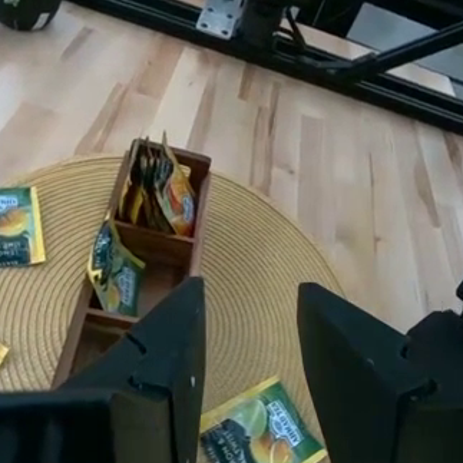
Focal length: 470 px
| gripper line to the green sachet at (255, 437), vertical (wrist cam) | Down by 20 centimetres. |
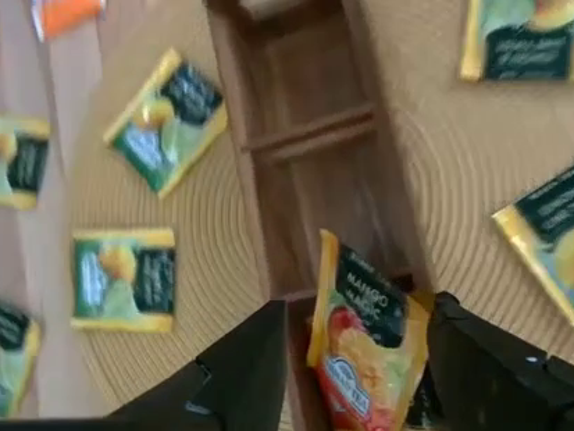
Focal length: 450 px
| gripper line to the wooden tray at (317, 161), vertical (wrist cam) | Up by 1 centimetre. |
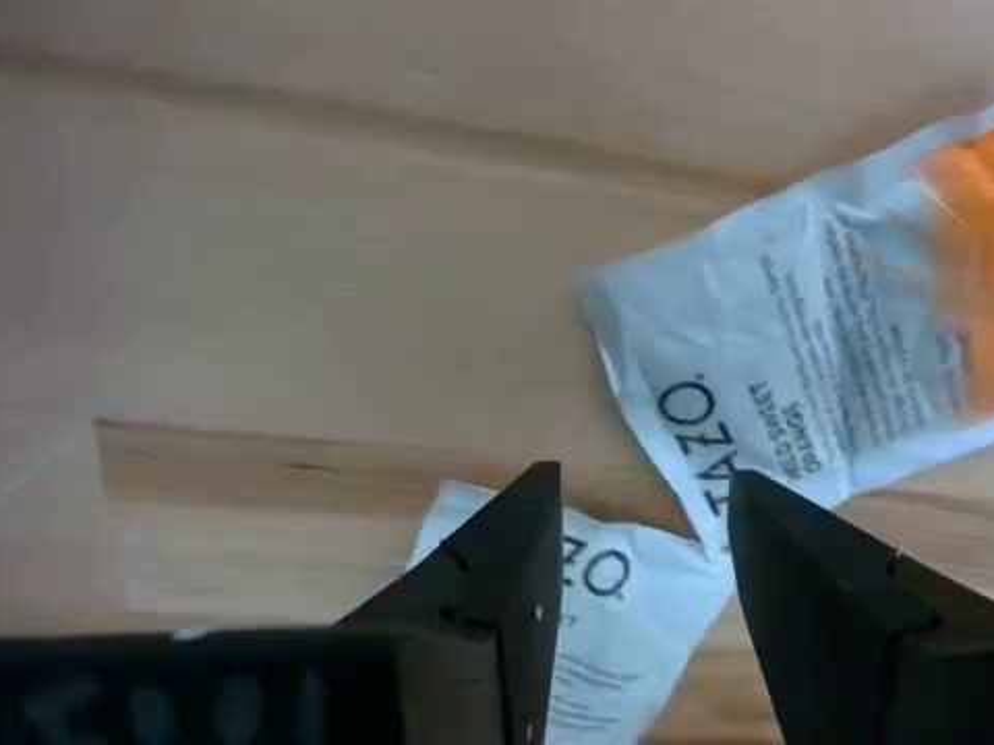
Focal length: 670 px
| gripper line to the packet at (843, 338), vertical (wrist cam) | Up by 2 centimetres. |
